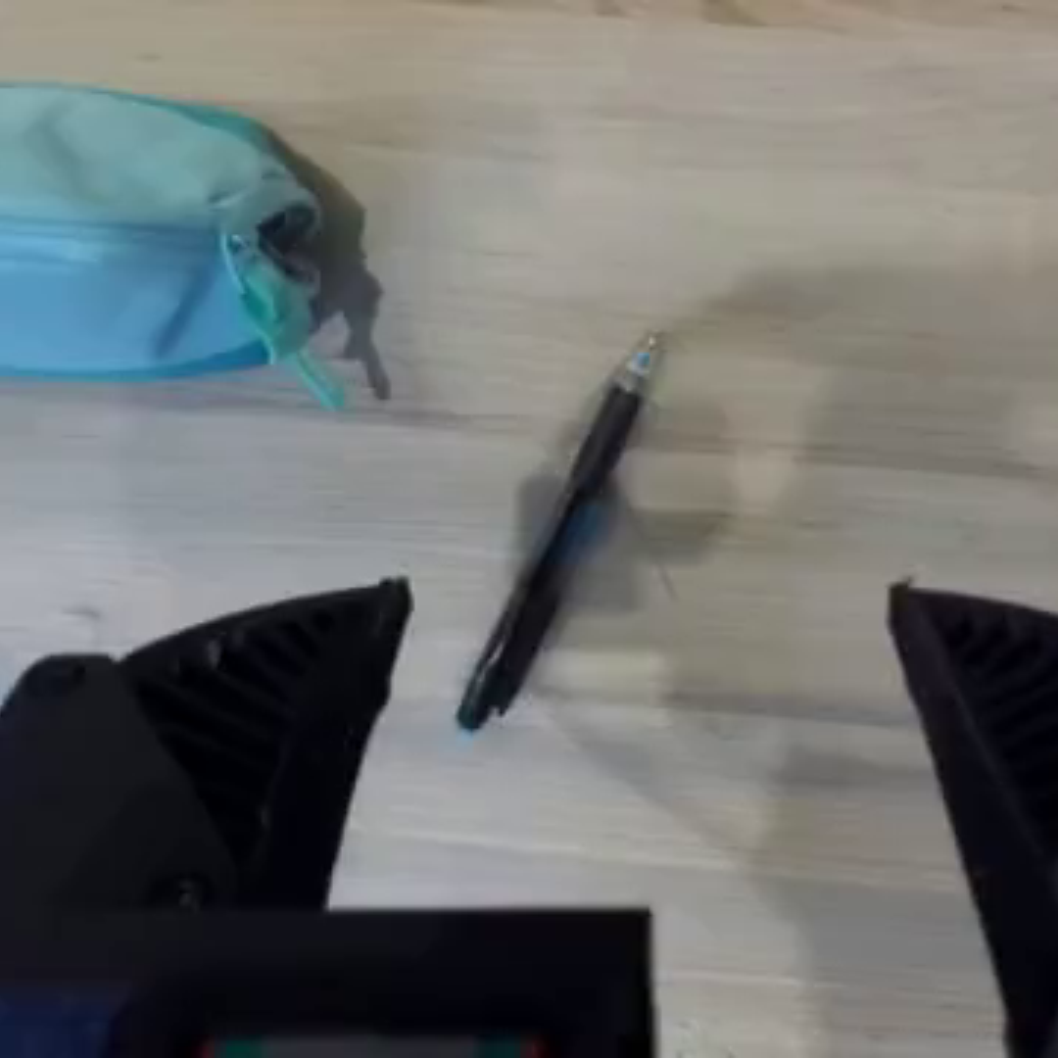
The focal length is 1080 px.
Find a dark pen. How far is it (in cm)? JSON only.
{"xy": [530, 606], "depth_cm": 36.3}
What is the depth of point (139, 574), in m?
0.38
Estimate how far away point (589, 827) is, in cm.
38.0
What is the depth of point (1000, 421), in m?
0.36
